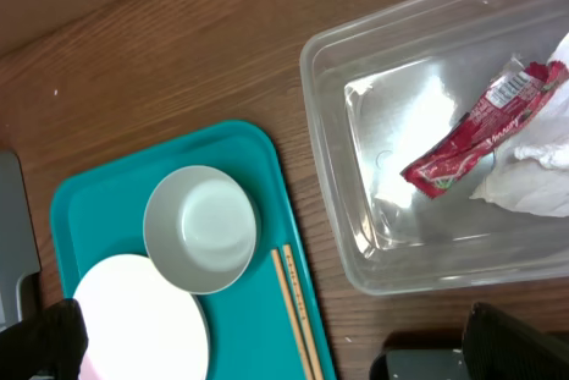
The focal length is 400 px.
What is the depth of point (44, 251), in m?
0.505
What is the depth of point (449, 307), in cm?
34.1
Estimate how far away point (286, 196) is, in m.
0.378
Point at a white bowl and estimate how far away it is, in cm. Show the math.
Location: (198, 220)
Opposite edges: (200, 166), (200, 293)
Span in the image = 293 - 166 = 127 px
Physical span ~ 12.3 cm
Distance = focal length * physical span / span in the image = 400 * 12.3 / 127 = 38.7 cm
